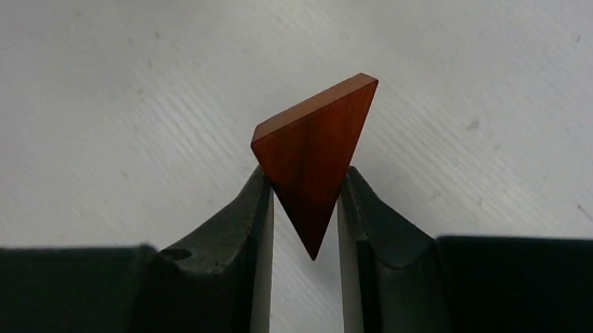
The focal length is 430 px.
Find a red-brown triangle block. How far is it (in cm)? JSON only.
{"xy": [303, 147], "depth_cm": 12.9}
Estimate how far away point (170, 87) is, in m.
0.20
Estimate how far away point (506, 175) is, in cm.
19.3
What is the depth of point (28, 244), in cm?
20.7
